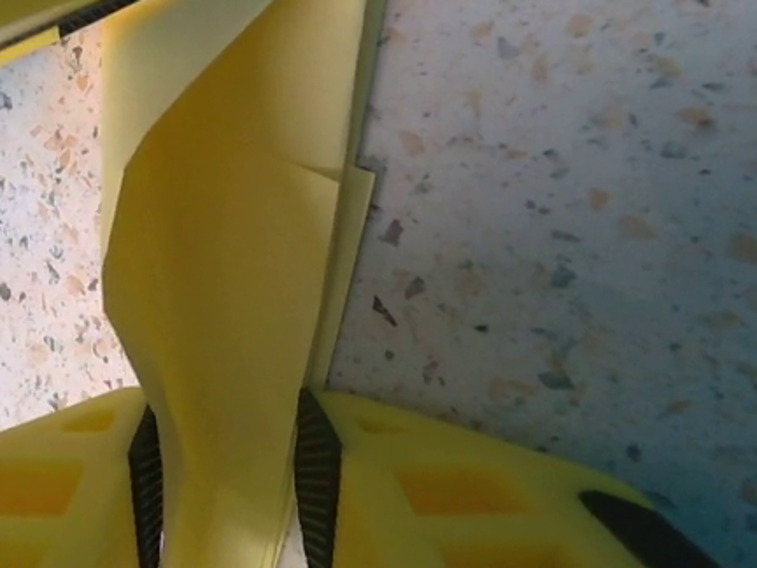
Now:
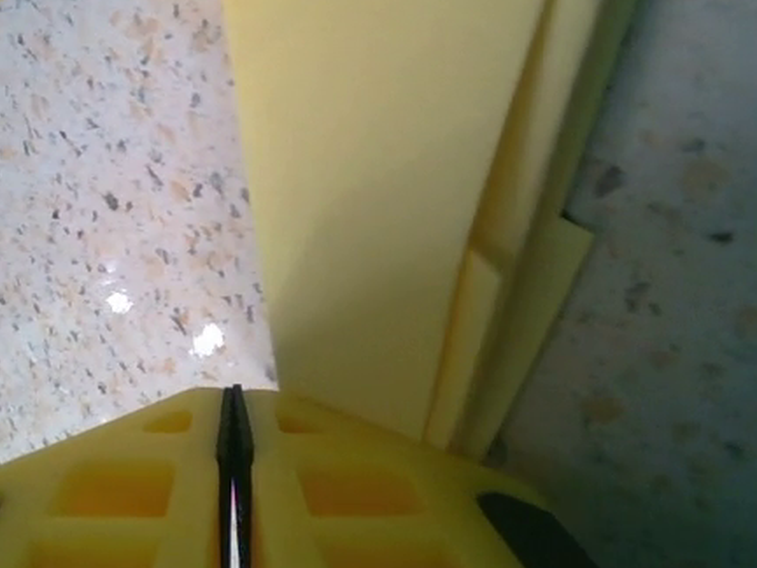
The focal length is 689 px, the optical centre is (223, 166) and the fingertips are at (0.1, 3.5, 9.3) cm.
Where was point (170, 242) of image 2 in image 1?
[59, 331]
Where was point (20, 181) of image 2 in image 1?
out of view
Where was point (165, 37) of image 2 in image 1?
[82, 152]
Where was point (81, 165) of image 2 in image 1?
out of view
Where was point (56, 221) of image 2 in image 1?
out of view
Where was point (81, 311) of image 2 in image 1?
out of view
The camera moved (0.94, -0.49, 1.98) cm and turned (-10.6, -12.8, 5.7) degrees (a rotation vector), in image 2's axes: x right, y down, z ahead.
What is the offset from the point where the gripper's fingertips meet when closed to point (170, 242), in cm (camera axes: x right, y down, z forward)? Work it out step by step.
Match in image 1: (59, 331)
Lens distortion: small
Without the rotation = (59, 331) rotated by (10.6, 12.8, -5.7) degrees = (228, 205)
Parallax in x = 228 − 170 = 58 px
Pixels from centre = 228 − 223 = 5 px
Depth = (focal length × move right − pixels from centre × move ahead) ÷ parallax = (689 × 0.94 − 5 × 1.98) ÷ 58 = (647.66 − 9.9) ÷ 58 = 637.76 ÷ 58 = 11.0 cm
Right of the camera = (x − centre x) × depth ÷ focal length = (170 − 223) × 11.0 ÷ 689 = -0.8 cm
Down from the camera = (y − centre y) × depth ÷ focal length = (242 − 166) × 11.0 ÷ 689 = 1.2 cm
From the fingertips = (right, down, depth) − fingertips = (-0.8, 1.2, 11.0) − (0.1, 3.5, 9.3) = (-0.9, -2.3, 1.7) cm
Between the fingers? no
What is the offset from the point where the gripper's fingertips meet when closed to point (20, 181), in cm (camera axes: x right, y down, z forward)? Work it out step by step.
Match in image 1: out of view, so can't triangulate
Depth ≈ 14.9 cm
Right of the camera = (x − centre x) × depth ÷ focal length = (20 − 223) × 14.9 ÷ 689 = -4.4 cm
Down from the camera = (y − centre y) × depth ÷ focal length = (181 − 166) × 14.9 ÷ 689 = 0.3 cm
From the fingertips = (right, down, depth) − fingertips = (-4.4, 0.3, 14.9) − (0.1, 3.5, 9.3) = (-4.5, -3.2, 5.6) cm
Between the fingers? no
